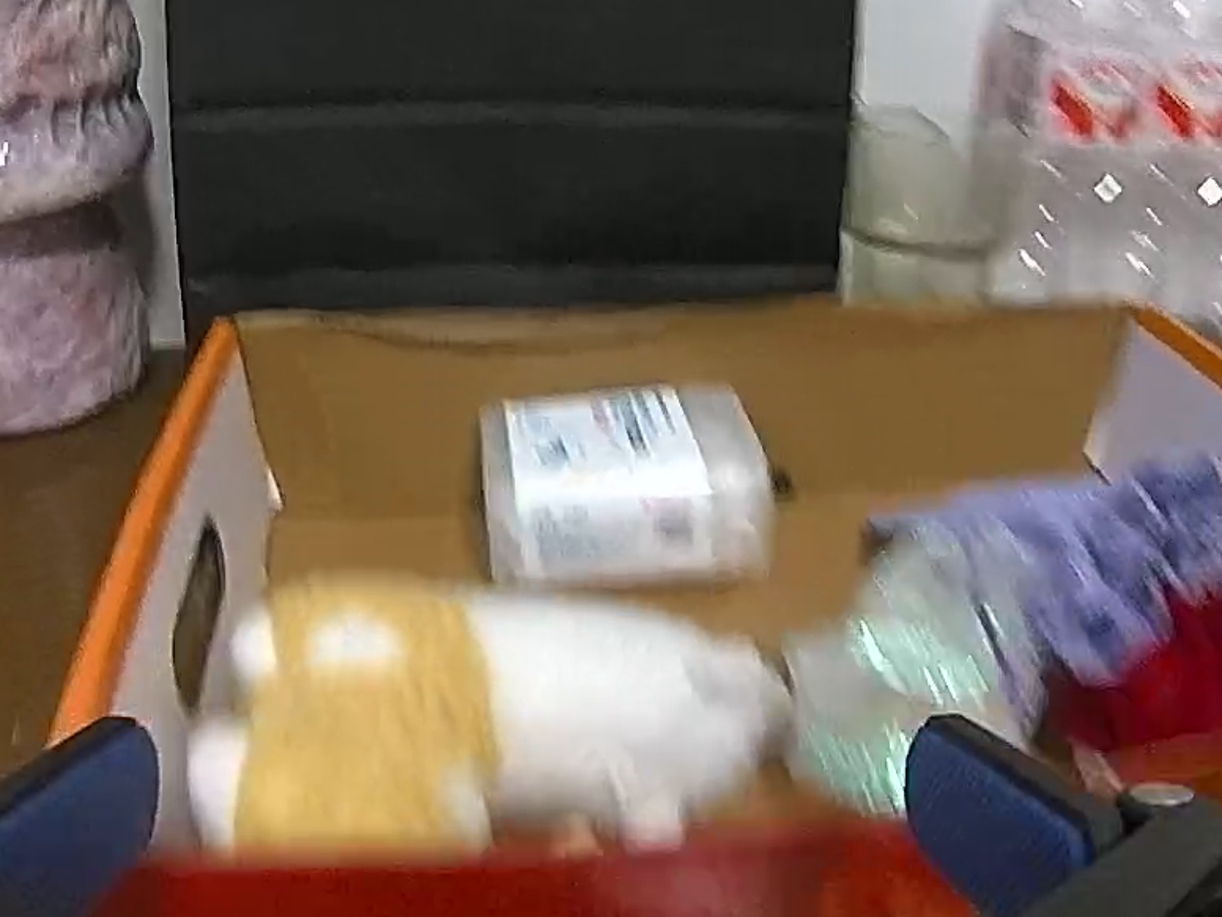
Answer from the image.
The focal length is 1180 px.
Prompt: Does nudging the white bottle at [621, 486] toward the right edge of the picture mean closing in on the purple pouch at [1125, 564] sideways?
Response: yes

Prompt: From the camera's view, which side of the white bottle at [621, 486] should I push, left or right, to slide it toward the purple pouch at [1125, 564]?
Response: left

Prompt: Would you be wrong to say the open cardboard box at [164, 486] is in neither the centre nor the left of the picture?
Response: yes

